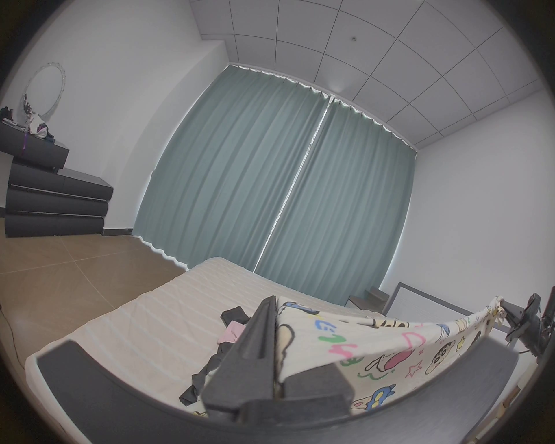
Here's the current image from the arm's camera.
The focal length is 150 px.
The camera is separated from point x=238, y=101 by 161.2 cm.
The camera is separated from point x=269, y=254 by 159.4 cm.
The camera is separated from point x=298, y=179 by 162.5 cm.
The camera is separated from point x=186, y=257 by 154.9 cm.
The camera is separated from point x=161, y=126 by 131.2 cm.
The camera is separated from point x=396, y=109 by 134.0 cm.
